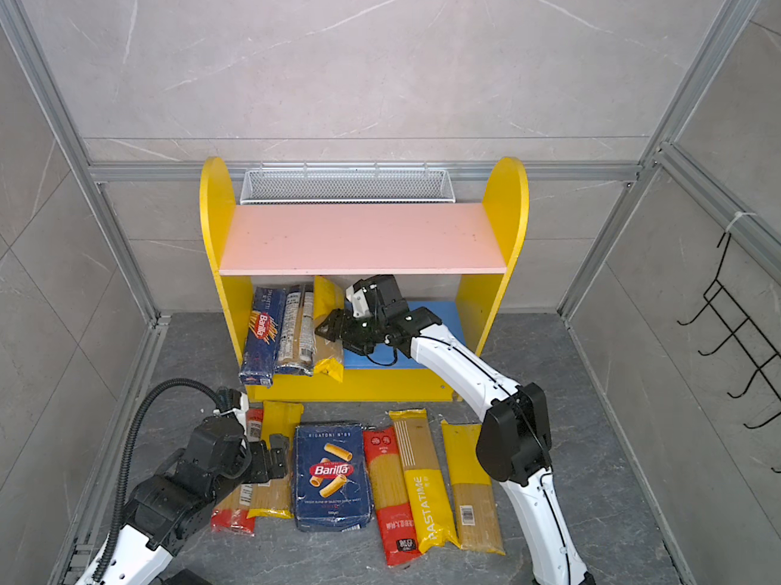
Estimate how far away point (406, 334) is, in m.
0.715
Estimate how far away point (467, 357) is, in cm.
66.1
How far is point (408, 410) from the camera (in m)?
1.015
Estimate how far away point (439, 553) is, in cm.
82.6
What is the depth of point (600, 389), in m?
1.127
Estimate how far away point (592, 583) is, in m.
0.658
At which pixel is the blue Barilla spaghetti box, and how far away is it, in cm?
(260, 349), 91.4 cm
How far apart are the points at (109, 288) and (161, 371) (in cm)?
23.5
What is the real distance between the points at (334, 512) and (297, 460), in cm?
12.8
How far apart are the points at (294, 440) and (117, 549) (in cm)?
45.9
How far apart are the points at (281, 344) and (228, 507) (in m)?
0.346
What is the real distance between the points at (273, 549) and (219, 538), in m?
0.107
